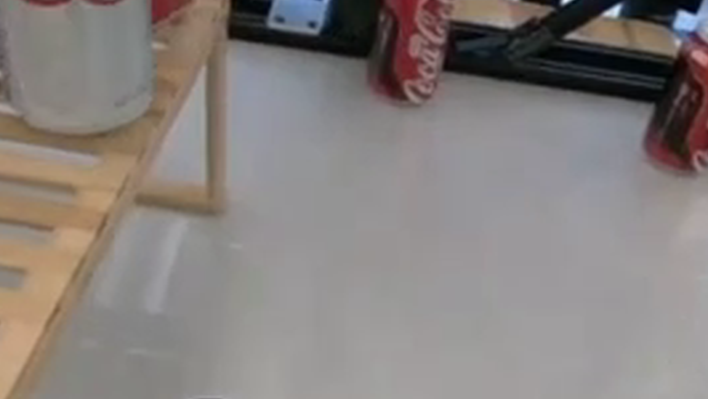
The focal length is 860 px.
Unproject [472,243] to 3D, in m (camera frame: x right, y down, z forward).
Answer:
(0.090, 0.034, 0.647)

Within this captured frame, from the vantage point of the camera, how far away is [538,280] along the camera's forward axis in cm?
62.4

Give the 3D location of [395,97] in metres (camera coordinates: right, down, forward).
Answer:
(0.038, -0.089, 0.775)

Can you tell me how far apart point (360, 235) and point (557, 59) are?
338mm

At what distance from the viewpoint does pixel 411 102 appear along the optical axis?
0.78 m

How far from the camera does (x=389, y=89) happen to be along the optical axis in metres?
0.77

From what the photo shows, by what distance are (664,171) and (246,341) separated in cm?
41.3

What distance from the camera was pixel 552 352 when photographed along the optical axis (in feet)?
1.87

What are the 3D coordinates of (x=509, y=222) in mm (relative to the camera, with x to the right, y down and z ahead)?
(123, 18, 672)

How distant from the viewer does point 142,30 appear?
0.39 metres

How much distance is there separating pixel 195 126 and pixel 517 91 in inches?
12.00

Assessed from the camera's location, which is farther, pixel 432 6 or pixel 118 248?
pixel 432 6

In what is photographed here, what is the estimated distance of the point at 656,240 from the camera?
2.216 feet

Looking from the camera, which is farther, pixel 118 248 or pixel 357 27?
pixel 357 27

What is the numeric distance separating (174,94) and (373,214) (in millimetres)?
245

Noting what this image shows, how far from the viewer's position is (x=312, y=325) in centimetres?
56.5

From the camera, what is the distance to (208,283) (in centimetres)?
58.5

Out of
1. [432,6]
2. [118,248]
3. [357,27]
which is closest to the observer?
[118,248]

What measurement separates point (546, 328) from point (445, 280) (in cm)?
8.0

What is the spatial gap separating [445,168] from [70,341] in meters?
0.33

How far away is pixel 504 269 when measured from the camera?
2.059ft

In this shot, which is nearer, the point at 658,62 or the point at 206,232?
the point at 206,232

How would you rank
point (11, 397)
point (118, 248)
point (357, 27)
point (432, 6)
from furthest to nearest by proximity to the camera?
point (357, 27)
point (432, 6)
point (118, 248)
point (11, 397)
